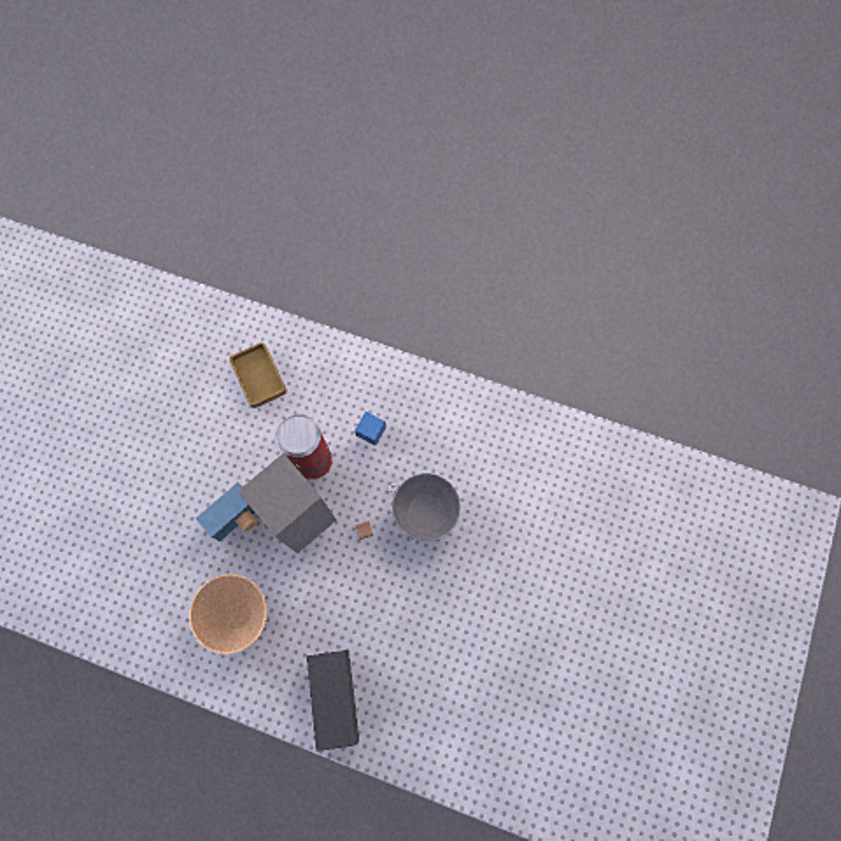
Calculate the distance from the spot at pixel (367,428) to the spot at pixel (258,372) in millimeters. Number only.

181

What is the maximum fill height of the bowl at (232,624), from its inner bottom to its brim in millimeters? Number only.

47

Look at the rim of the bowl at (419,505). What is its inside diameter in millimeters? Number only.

84

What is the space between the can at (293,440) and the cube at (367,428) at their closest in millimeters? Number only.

40

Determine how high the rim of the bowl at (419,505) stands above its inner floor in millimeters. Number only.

40

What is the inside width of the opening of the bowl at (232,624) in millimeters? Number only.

90

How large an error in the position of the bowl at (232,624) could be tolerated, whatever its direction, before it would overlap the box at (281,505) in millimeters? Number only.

60

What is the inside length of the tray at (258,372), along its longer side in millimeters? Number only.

74

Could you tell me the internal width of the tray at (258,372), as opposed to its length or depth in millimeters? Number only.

48

